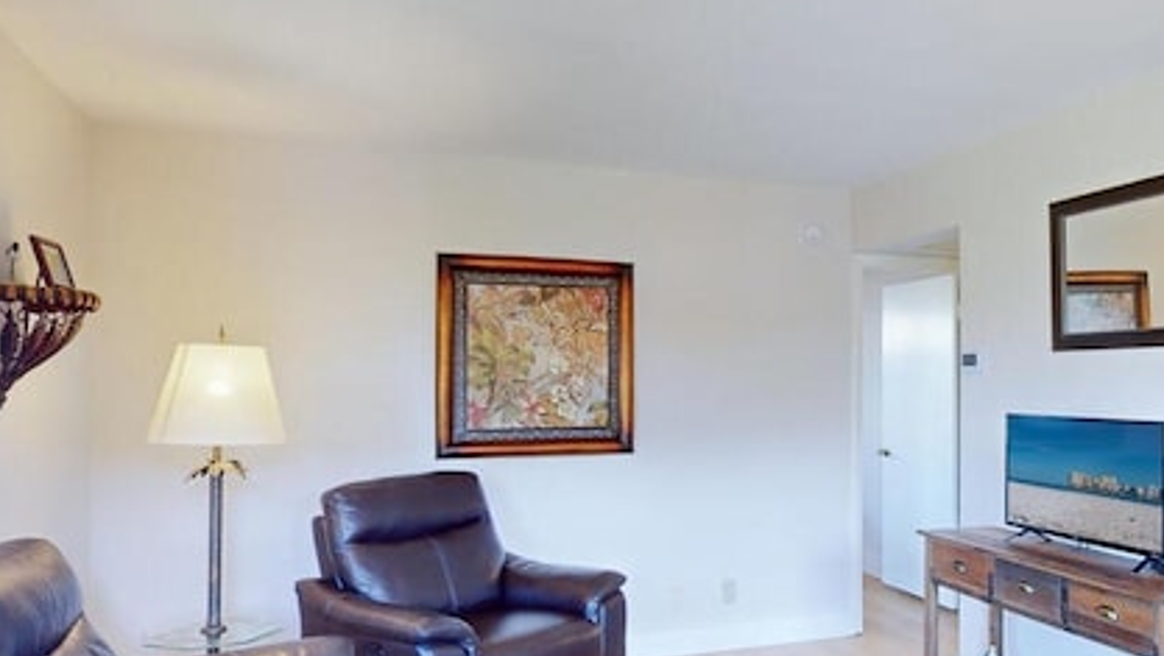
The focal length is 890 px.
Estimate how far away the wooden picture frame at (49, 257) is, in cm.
279.7
